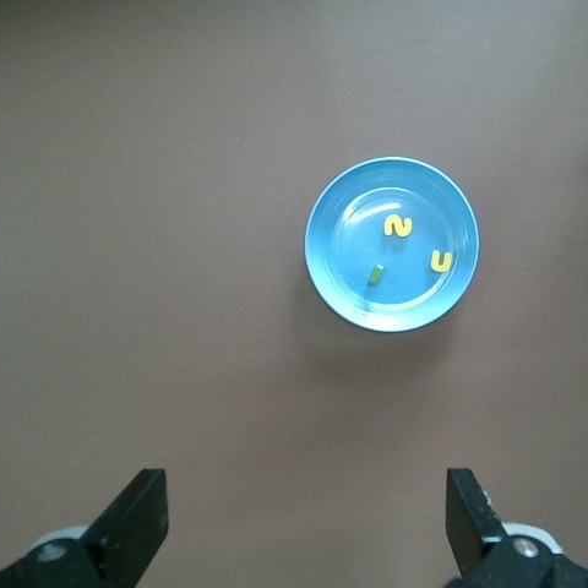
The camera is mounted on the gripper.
To aim directly at the blue plate near column 379, row 275, the end effector must shift, in its own camera frame, up.
I need to move sideways to line up with the blue plate near column 379, row 275, and the move is 5.7cm right.
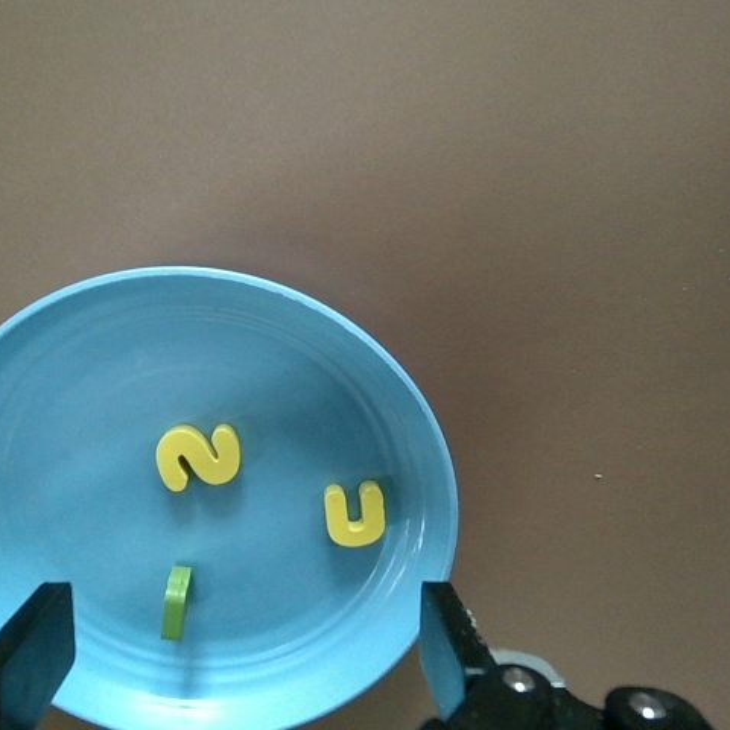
To aim directly at the blue plate near column 43, row 487, the end effector must shift, in its own camera frame, up.
I need to move sideways to line up with the blue plate near column 43, row 487, and the move is 8.4cm left.
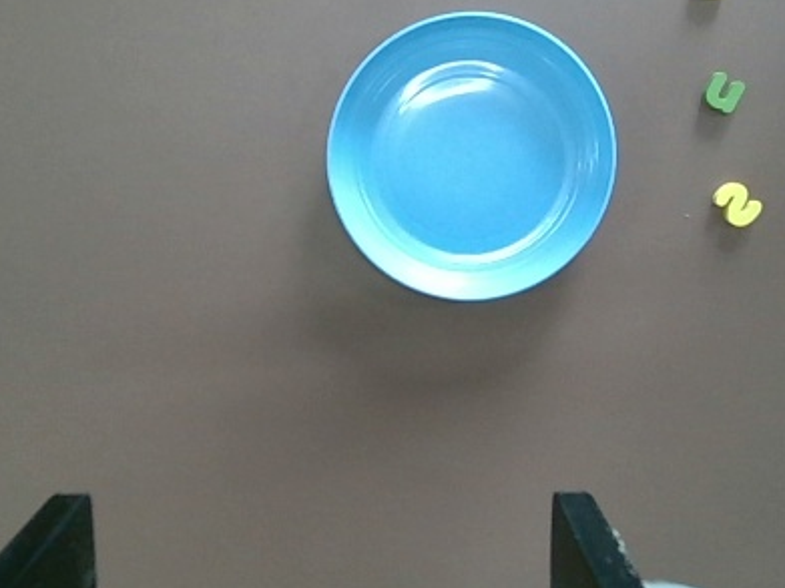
To aim directly at the blue plate near column 472, row 141, the end effector must shift, in its own camera frame, up.
I need to move sideways to line up with the blue plate near column 472, row 141, and the move is 7.9cm right.
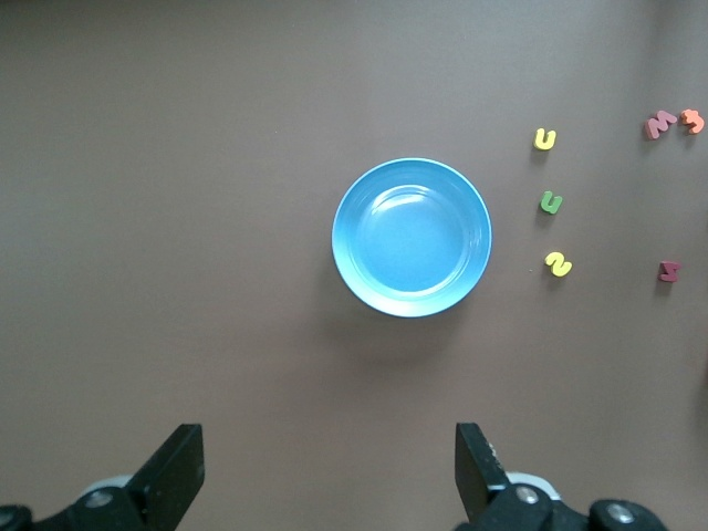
To aim directly at the blue plate near column 412, row 231, the end effector must shift, in its own camera frame, up.
I need to move sideways to line up with the blue plate near column 412, row 231, and the move is 7.9cm right.
